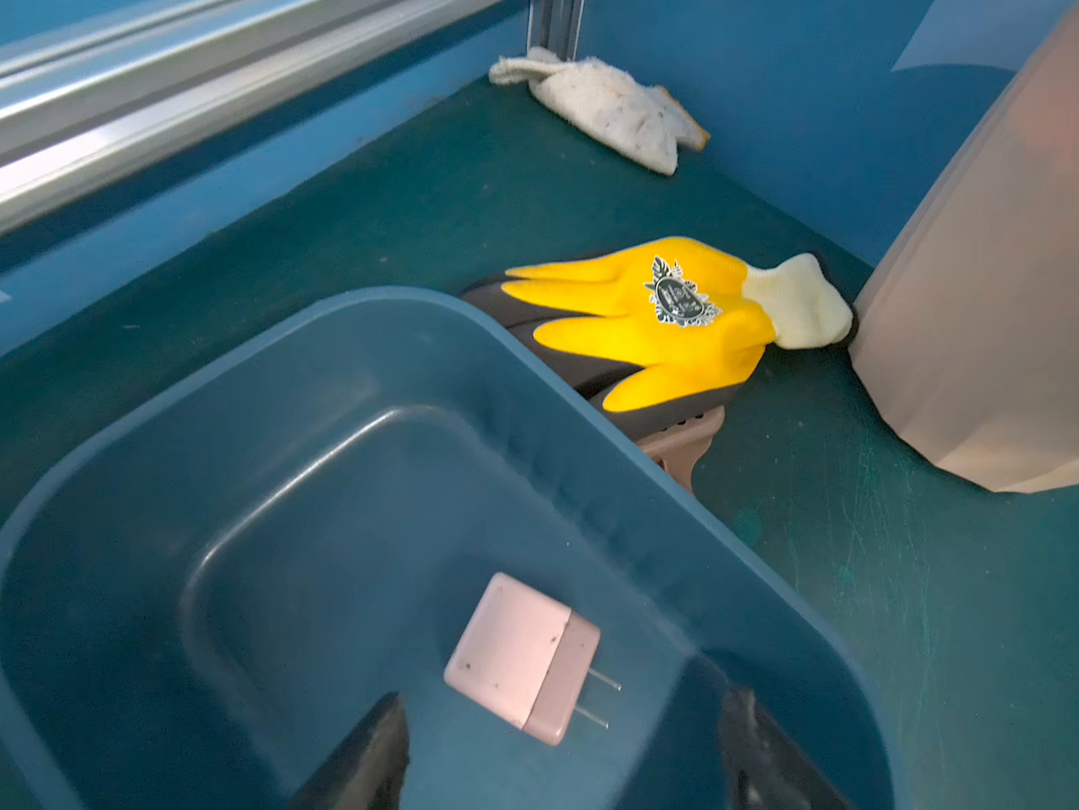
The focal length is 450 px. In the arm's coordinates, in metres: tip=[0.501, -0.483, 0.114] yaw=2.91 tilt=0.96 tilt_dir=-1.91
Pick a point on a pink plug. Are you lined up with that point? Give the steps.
Pink plug: pixel (521, 660)
Where the gripper would land if lowered vertically: (533, 688)
Gap right in the picture ~ -0.004 m
Gap up in the picture ~ 0.008 m
Picture right, in the arm's axes = (cos(yaw), sin(yaw)) = (cos(2.91), sin(2.91)) = (-0.973, 0.230)
Picture up, in the arm's axes = (-sin(yaw), cos(yaw)) = (-0.230, -0.973)
Move = gap right * picture right + gap up * picture up = -0.004 * (-0.973, 0.230) + 0.008 * (-0.230, -0.973) = (0.002, -0.009) m
New position = tip + move = (0.501, -0.483) + (0.002, -0.009) = (0.503, -0.492) m
Length of the move = sqrt(0.002**2 + (-0.009)**2) = 0.009 m
Lined up (within 0.02 m)? 0.009 < 0.02, so yes
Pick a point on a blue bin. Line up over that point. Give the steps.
Blue bin: pixel (135, 435)
Where the gripper would land if lowered vertically: (533, 688)
Gap right in the picture ~ -0.123 m
Gap up in the picture ~ 0.061 m
Picture right, in the arm's axes = (cos(yaw), sin(yaw)) = (cos(2.91), sin(2.91)) = (-0.973, 0.230)
Picture up, in the arm's axes = (-sin(yaw), cos(yaw)) = (-0.230, -0.973)
Move = gap right * picture right + gap up * picture up = -0.123 * (-0.973, 0.230) + 0.061 * (-0.230, -0.973) = (0.106, -0.088) m
New position = tip + move = (0.501, -0.483) + (0.106, -0.088) = (0.607, -0.571) m
Length of the move = sqrt(0.106**2 + (-0.088)**2) = 0.138 m
Lined up before the move (within 0.02 m)? 0.138 >= 0.02, so no
